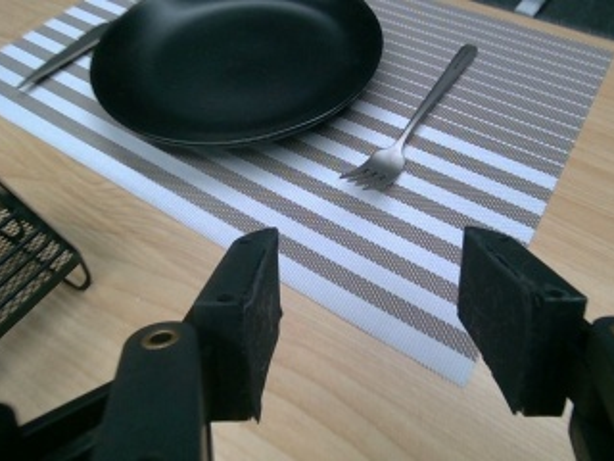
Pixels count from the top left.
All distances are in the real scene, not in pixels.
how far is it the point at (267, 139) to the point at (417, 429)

Approximately 179 mm

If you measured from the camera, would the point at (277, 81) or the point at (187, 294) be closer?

The point at (187, 294)

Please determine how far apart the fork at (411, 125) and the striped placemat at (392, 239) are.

Approximately 82 mm

